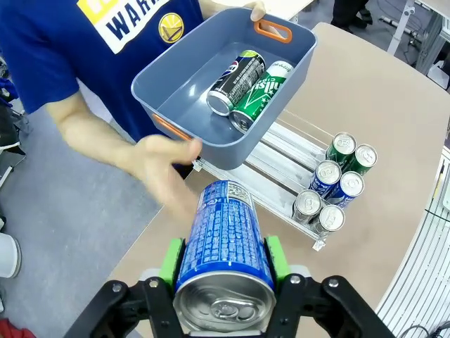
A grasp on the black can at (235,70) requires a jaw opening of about 50 millimeters.
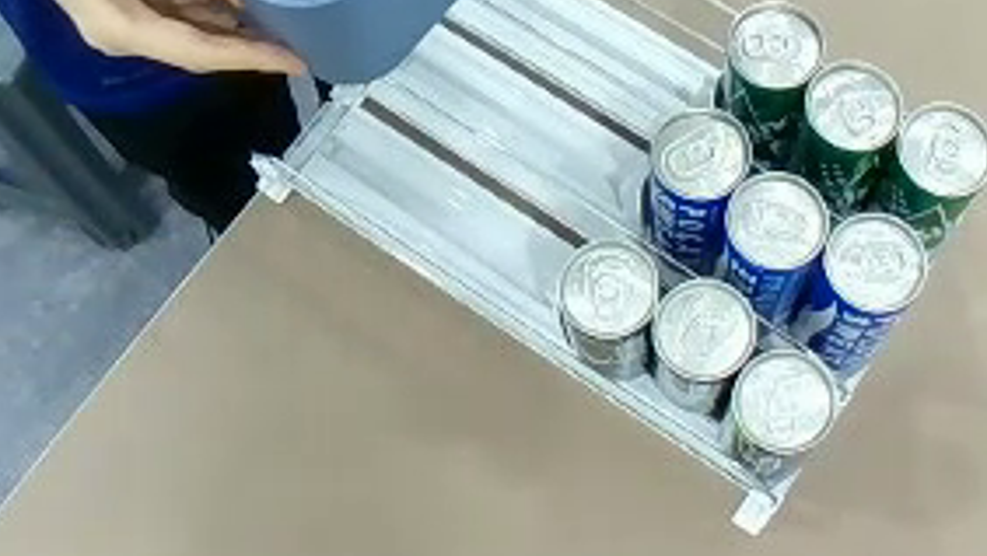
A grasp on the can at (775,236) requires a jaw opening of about 45 millimeters.
